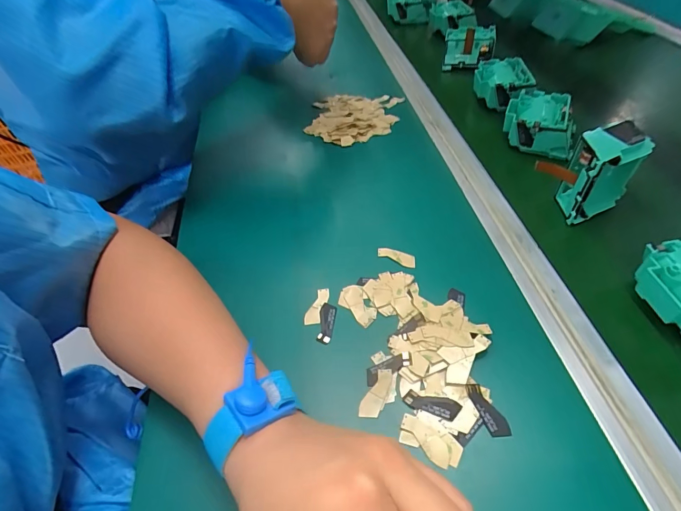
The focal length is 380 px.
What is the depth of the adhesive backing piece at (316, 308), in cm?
32.1
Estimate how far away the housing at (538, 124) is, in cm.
43.1
